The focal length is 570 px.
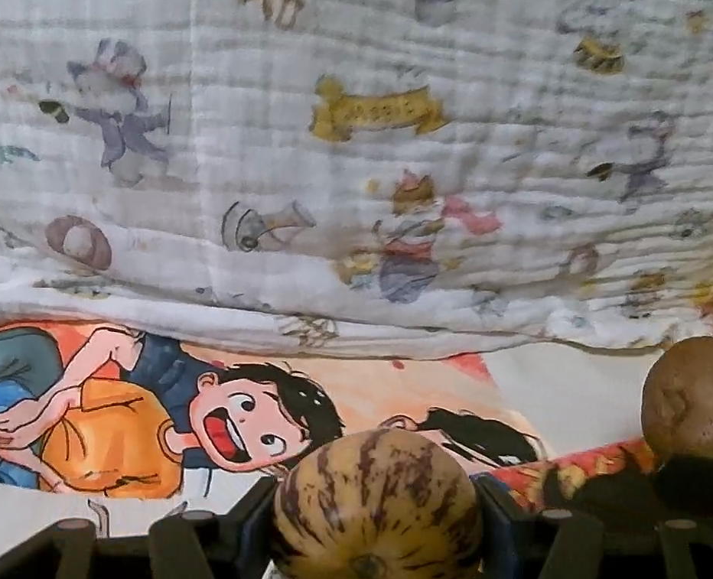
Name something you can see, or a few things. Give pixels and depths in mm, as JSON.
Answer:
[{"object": "blanket", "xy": [372, 75], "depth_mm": 261}]

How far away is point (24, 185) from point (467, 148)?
235 millimetres

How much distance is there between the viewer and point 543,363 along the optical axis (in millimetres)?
373

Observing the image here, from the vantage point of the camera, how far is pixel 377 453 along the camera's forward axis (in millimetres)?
121

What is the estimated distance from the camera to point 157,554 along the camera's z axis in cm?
8.1

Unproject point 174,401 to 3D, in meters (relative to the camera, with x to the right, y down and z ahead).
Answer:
(-0.094, 0.056, 0.277)

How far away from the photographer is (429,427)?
0.303 metres

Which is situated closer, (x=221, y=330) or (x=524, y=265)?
(x=221, y=330)

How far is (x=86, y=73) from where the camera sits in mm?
230

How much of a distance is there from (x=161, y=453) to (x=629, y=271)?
0.336 metres

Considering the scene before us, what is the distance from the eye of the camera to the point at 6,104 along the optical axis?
232mm

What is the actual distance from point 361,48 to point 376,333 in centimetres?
15.9

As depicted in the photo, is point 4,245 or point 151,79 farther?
point 4,245

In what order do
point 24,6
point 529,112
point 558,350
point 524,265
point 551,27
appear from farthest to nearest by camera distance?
point 558,350 → point 524,265 → point 529,112 → point 551,27 → point 24,6

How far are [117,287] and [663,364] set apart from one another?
0.267m

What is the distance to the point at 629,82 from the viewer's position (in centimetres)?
29.8

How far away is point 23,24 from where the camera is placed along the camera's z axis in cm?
21.2

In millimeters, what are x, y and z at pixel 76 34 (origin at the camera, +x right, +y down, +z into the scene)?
(-128, -120, 219)
